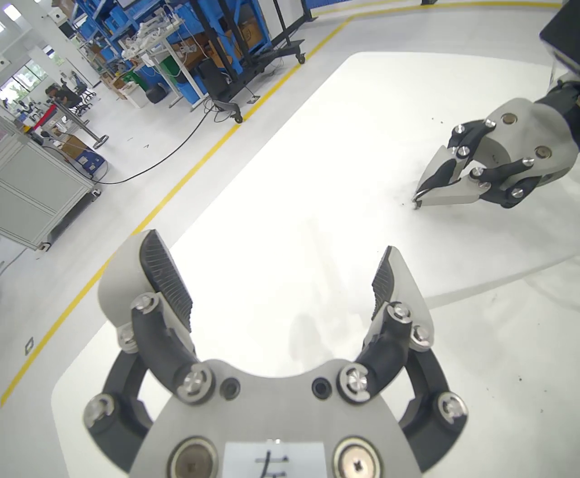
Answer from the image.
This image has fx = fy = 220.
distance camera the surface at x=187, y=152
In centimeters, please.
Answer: 214.5 centimeters
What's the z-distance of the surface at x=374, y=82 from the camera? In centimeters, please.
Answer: 44.6 centimeters
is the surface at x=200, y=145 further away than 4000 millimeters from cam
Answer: No
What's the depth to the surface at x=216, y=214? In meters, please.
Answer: 0.418 meters
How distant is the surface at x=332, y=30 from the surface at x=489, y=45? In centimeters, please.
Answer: 166.3 centimeters
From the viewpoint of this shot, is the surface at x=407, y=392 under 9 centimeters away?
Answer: No
